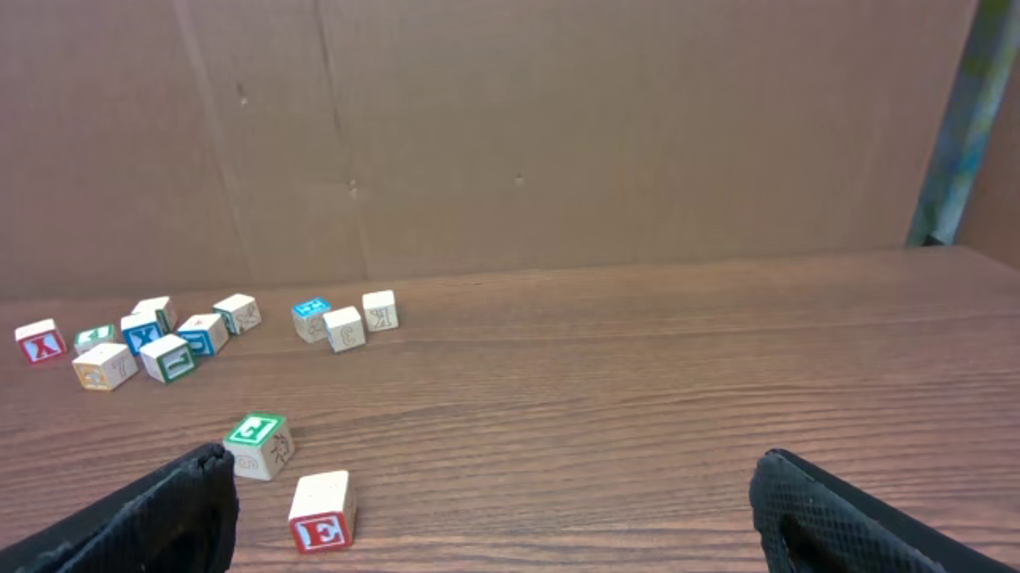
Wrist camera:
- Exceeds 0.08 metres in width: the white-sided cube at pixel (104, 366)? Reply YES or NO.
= NO
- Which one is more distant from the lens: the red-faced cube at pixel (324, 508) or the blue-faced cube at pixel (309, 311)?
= blue-faced cube
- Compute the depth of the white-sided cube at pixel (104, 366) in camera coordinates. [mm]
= 445
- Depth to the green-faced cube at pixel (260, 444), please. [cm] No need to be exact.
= 34
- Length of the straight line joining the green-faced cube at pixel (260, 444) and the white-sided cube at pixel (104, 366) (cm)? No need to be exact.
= 22
